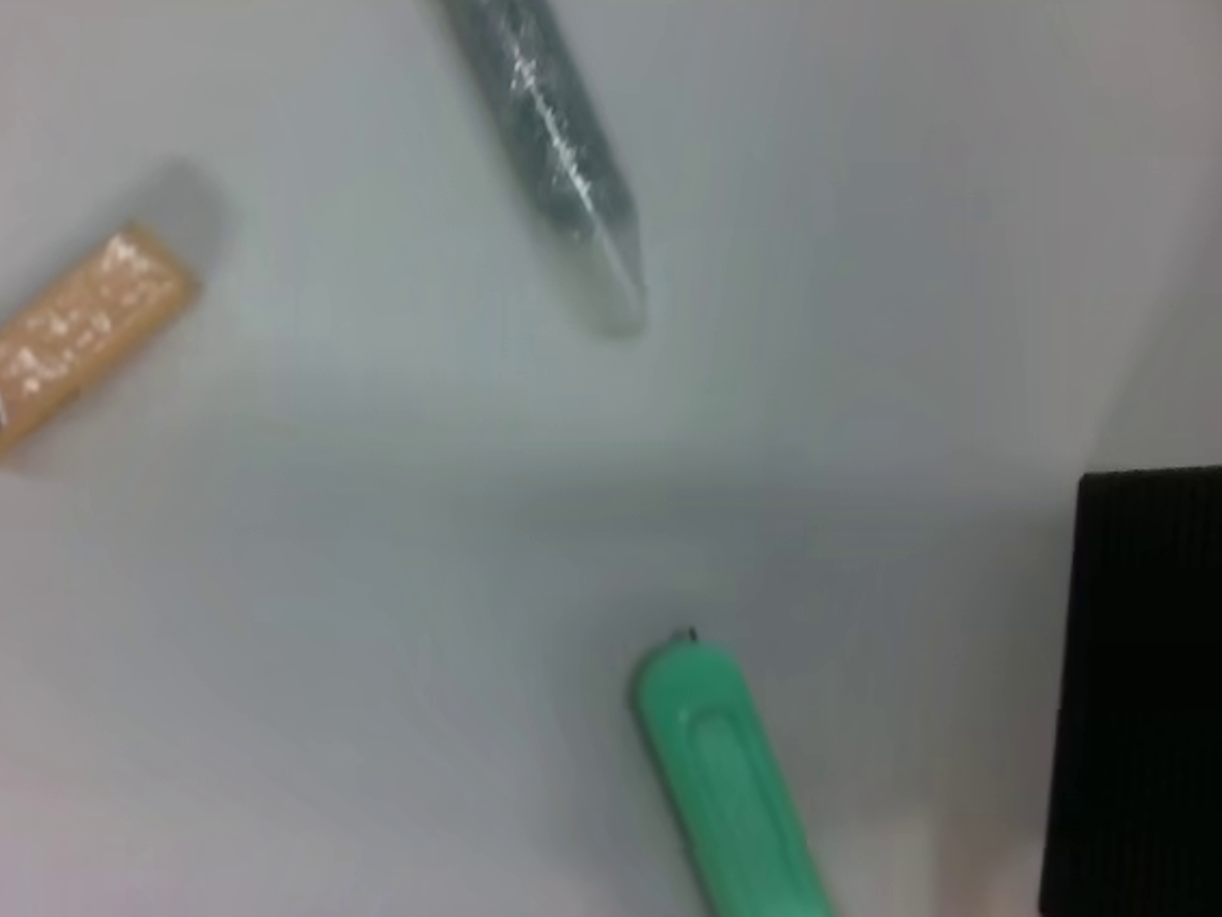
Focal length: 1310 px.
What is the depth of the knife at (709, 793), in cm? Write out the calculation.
Physical size ≈ 1.6 cm
Edge pixels: (671, 808), (778, 767)
Size in pixels = sqrt((778 - 671)^2 + (808 - 767)^2) = 115 px
Depth = focal length * physical size / size in pixels = 1310 * 1.6 / 115 = 18.2 cm
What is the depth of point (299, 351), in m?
0.180
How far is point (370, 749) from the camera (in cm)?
17.8
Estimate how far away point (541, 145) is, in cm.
18.2
